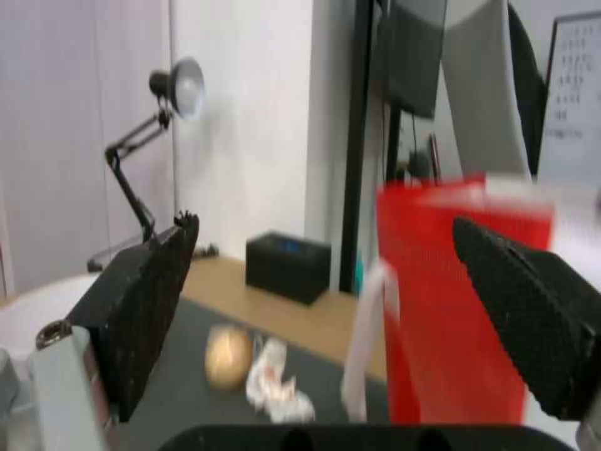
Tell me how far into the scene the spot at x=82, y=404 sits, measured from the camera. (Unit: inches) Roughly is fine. 2 in
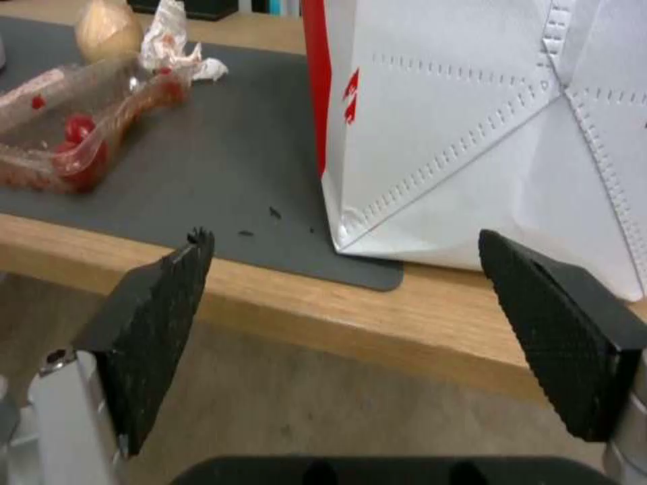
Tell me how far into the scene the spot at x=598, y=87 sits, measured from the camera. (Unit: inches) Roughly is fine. 6 in
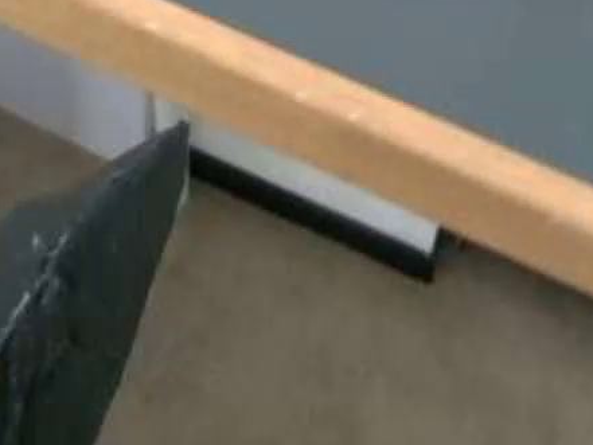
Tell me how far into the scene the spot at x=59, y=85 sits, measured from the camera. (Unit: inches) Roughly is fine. 52 in
